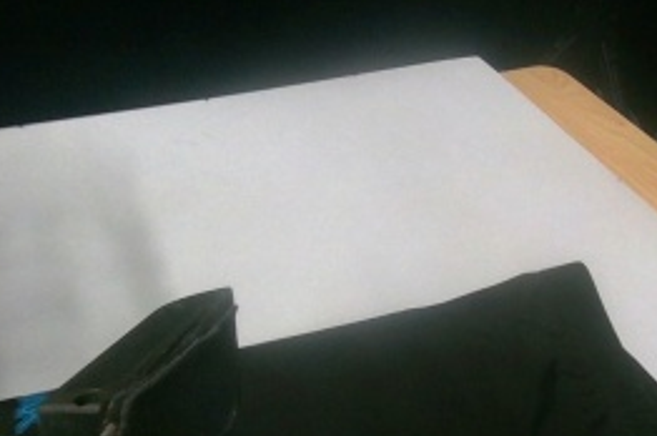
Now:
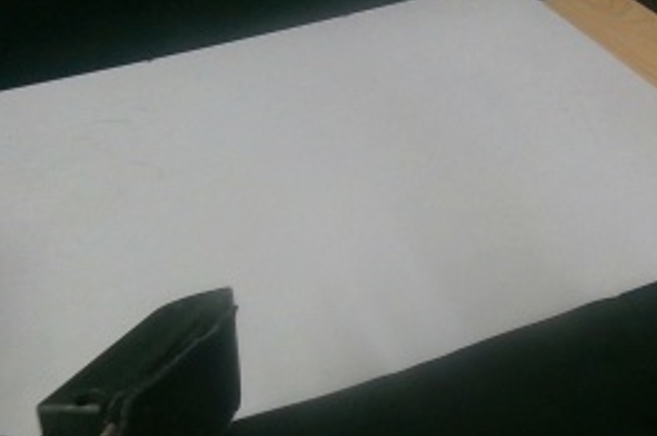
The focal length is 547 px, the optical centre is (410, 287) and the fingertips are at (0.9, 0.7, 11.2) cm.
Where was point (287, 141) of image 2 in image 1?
[311, 165]
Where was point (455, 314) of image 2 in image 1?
[408, 288]
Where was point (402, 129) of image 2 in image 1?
[392, 162]
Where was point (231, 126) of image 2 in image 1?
[273, 151]
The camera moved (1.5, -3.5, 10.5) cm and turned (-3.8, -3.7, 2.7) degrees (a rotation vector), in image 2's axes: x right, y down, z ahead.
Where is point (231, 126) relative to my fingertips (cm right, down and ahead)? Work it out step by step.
Match in image 1: (273, 151)
Lens distortion: small
With the camera's turn undone = (273, 151) rotated by (3.8, 3.7, -2.7) degrees = (301, 120)
Parallax in x = 301 - 231 = 70 px
Pixels from centre = 301 - 410 = -109 px
Depth = (focal length × move right - pixels from centre × move ahead) / parallax = (547 × 1.5 - (-109) × 10.5) / 70 = (820.5 - (-1144.5)) / 70 = 1965 / 70 = 28.1 cm
Right of the camera = (x - centre x) × depth / focal length = (231 - 410) × 28.1 / 547 = -9.2 cm
Down from the camera = (y - centre y) × depth / focal length = (126 - 287) × 28.1 / 547 = -8.3 cm
Offset = (right, down, depth) - fingertips = (-9.2, -8.3, 28.1) - (0.9, 0.7, 11.2) = (-10.1, -9.0, 16.9) cm
Would closing now pinch that exact spot? no
